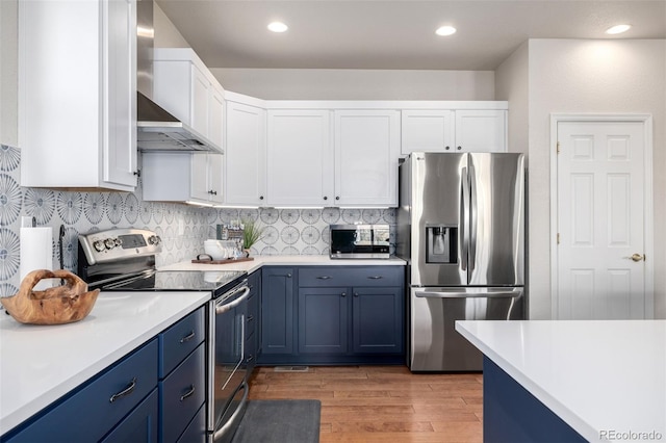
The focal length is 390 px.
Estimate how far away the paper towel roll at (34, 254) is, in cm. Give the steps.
Endpoints: (35, 227), (35, 290)
Physical span ~ 23.4 cm
Span in pixels = 290 - 227 = 63 px
Depth = focal length * physical span / span in pixels = 390 * 23.4 / 63 = 144.9 cm
